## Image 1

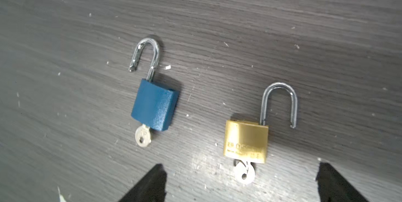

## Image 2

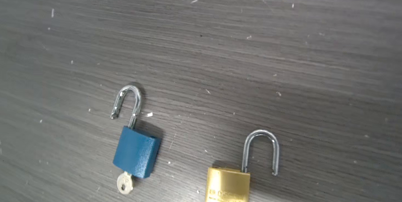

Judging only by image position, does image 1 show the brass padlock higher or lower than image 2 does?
higher
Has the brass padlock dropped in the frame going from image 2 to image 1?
no
